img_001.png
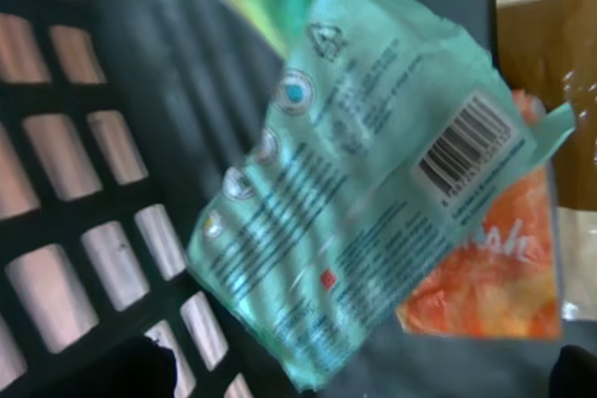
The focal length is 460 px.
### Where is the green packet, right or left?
right

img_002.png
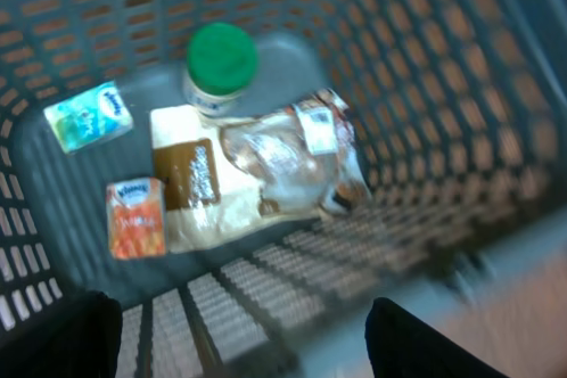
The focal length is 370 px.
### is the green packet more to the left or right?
left

